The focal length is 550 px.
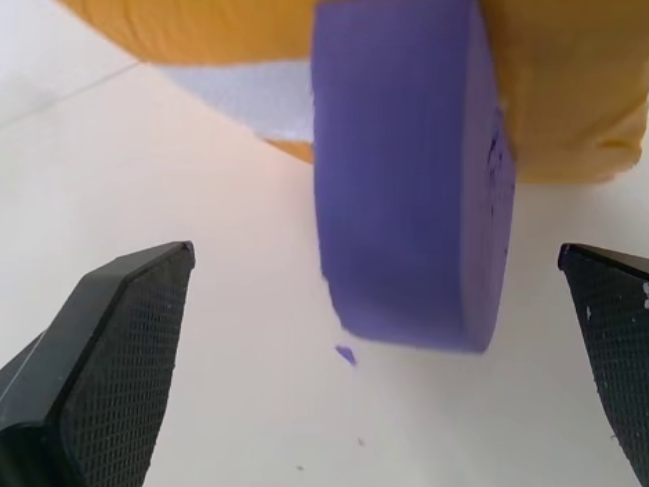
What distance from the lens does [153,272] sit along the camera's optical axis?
0.09 meters

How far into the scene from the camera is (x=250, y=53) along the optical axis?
0.295ft

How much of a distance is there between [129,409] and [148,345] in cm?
1.0

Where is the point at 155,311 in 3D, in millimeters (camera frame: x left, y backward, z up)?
(26, -85, -10)

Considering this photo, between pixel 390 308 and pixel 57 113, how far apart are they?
24.0cm

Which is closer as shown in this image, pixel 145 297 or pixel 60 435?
pixel 60 435

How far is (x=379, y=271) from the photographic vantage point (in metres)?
0.08

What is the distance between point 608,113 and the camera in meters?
0.10

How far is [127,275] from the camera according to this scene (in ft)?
0.26

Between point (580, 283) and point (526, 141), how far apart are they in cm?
3.4

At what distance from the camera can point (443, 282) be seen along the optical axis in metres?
0.08

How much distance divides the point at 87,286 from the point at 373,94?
47 mm

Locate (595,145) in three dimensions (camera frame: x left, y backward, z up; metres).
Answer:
(-0.058, -0.115, 0.021)

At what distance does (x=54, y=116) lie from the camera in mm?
266

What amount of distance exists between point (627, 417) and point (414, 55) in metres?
0.06

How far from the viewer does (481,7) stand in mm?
68

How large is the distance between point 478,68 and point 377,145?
0.056ft

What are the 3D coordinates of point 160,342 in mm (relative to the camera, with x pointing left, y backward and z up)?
(26, -87, -16)

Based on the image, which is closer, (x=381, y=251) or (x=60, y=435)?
(x=60, y=435)

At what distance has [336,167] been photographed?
7.7 centimetres

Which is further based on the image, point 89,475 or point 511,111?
point 511,111
